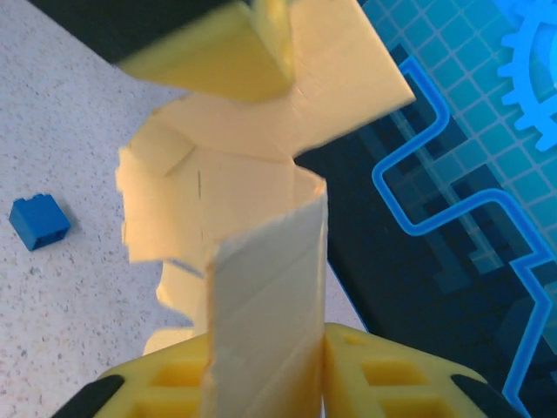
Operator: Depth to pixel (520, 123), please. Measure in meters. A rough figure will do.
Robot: Its depth is about 0.43 m.
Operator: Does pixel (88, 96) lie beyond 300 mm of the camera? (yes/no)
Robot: yes
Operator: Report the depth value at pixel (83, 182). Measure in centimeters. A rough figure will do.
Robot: Approximately 39 cm.
